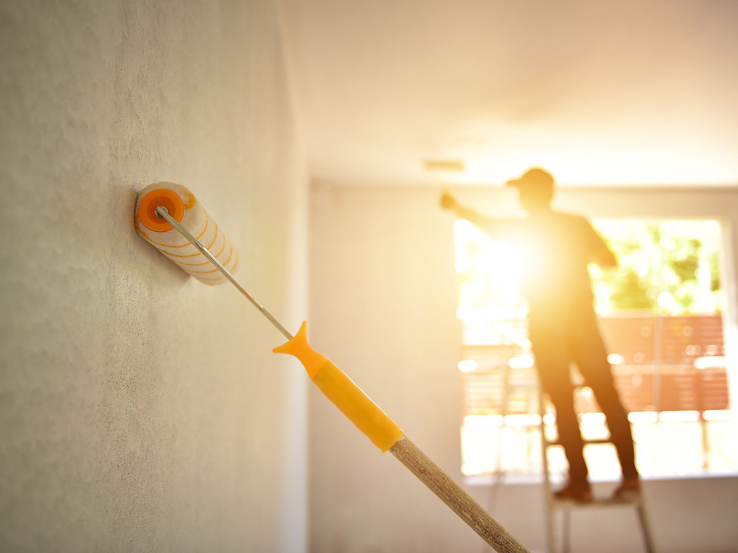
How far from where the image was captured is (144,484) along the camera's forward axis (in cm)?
48

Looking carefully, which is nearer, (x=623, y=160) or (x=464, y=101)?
(x=464, y=101)

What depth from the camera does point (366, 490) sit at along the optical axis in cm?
365

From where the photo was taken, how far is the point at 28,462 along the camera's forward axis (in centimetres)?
29

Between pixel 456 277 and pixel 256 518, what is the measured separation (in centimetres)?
285

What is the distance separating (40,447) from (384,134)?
107 inches

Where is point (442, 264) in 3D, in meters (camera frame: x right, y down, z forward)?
(0.54, -0.09, 3.84)

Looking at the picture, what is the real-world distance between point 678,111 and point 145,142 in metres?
2.77

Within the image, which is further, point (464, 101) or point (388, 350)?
point (388, 350)

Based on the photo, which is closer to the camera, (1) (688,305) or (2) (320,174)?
(2) (320,174)

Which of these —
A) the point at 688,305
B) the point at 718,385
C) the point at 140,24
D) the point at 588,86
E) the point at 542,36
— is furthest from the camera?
the point at 688,305

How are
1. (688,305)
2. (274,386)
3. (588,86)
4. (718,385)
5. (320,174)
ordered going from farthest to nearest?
(688,305)
(718,385)
(320,174)
(588,86)
(274,386)

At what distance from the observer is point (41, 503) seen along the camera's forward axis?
0.30 m

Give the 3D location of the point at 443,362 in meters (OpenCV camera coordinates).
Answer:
(0.54, 0.62, 3.76)

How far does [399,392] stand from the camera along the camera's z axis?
12.2ft

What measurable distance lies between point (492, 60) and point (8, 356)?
6.83ft

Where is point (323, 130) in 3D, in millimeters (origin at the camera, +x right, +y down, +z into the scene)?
(-244, -782, 2814)

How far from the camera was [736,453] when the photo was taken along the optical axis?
12.7 feet

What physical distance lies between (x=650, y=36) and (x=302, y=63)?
1294 mm

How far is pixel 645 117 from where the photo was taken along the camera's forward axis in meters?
2.62

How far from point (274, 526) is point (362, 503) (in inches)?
92.4

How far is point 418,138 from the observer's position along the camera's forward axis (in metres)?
2.91

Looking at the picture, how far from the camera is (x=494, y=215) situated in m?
3.90
